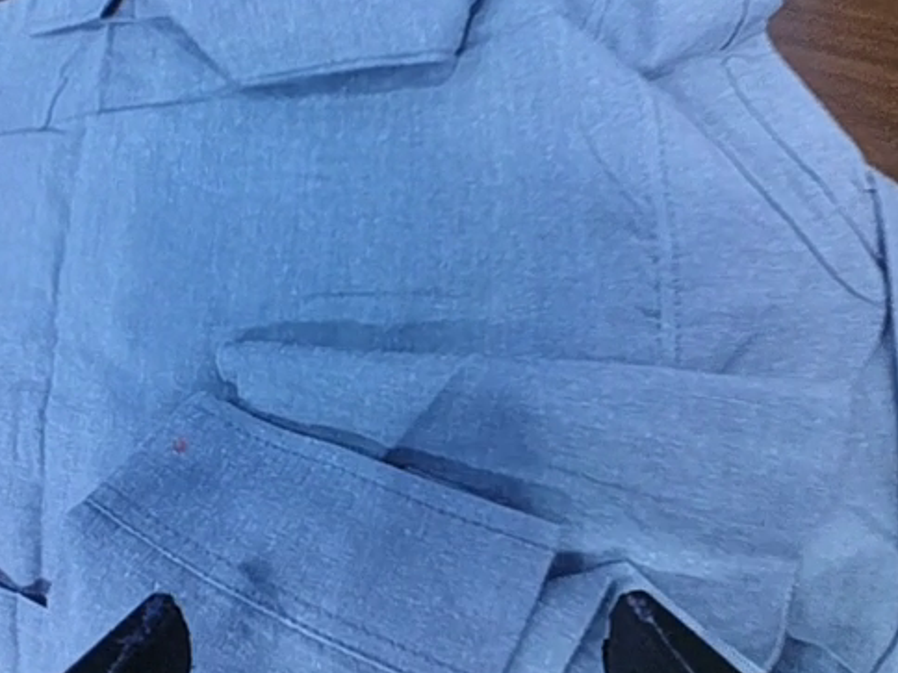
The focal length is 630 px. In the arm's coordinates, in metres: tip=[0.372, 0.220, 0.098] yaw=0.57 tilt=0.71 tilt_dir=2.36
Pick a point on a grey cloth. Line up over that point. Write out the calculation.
Grey cloth: at (397, 286)
Where the gripper would land: (437, 583)
Offset right in the picture ≈ -0.013 m
Offset up in the picture ≈ 0.082 m
Picture right, in the arm's axes = (cos(yaw), sin(yaw)) = (cos(0.57), sin(0.57)) = (0.842, 0.540)
Picture up, in the arm's axes = (-sin(yaw), cos(yaw)) = (-0.540, 0.842)
Move = offset right * picture right + offset up * picture up = -0.013 * (0.842, 0.540) + 0.082 * (-0.540, 0.842) = (-0.055, 0.062) m
New position = tip + move = (0.372, 0.220) + (-0.055, 0.062) = (0.317, 0.282) m
Distance to move = sqrt((-0.055)^2 + 0.062^2) = 0.083 m
Already lined up (within 0.02 m)? 0.083 >= 0.02, so no
